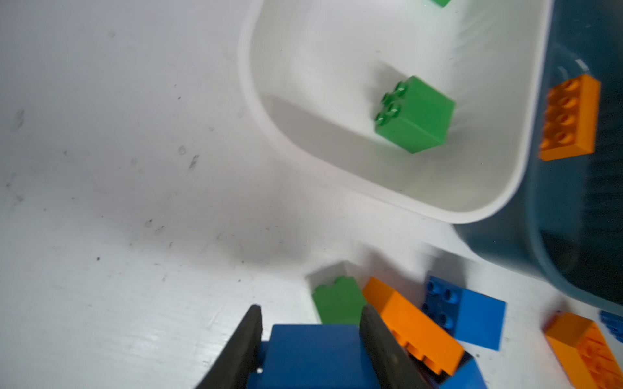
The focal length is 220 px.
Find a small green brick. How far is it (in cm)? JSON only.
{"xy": [340, 301], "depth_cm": 14.1}
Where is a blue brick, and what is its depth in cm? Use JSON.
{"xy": [466, 312], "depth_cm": 14.7}
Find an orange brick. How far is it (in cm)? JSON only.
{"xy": [429, 343], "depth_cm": 14.0}
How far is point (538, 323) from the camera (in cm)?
19.9
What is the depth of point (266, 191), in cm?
15.6
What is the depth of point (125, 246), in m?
0.136
